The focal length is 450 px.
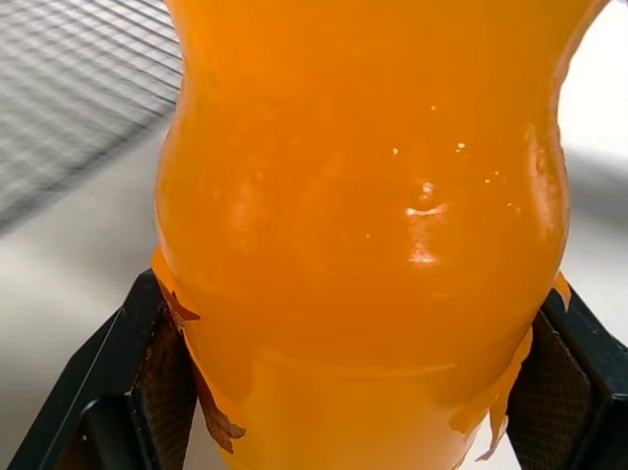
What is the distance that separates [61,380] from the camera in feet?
0.20

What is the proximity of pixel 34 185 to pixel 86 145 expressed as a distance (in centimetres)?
3.0

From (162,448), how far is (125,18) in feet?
0.93

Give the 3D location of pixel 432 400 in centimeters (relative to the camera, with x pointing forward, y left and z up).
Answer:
(6.2, -1.6, -2.3)

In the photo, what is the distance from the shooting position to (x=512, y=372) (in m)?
0.07

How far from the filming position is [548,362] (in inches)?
2.71

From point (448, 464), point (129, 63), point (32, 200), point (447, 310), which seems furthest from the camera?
point (129, 63)

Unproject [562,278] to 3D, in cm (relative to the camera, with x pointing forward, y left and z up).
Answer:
(7.6, -4.1, -0.7)

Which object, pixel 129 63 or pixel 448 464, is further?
pixel 129 63

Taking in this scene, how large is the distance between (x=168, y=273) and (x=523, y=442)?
63 mm

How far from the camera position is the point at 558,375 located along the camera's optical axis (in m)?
0.07

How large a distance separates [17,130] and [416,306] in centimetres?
20.7

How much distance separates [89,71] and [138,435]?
0.746 ft

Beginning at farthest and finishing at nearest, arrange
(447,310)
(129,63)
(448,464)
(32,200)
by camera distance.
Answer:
(129,63), (32,200), (448,464), (447,310)

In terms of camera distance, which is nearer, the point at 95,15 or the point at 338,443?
the point at 338,443

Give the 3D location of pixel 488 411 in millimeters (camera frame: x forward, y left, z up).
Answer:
(72, -27, -28)

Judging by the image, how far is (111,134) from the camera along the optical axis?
203 mm

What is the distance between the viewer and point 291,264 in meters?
0.06

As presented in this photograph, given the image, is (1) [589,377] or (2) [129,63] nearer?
(1) [589,377]

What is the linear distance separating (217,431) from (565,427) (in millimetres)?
52

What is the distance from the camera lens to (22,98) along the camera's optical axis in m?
0.21

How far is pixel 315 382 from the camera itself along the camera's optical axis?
58mm

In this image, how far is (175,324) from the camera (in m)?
0.07
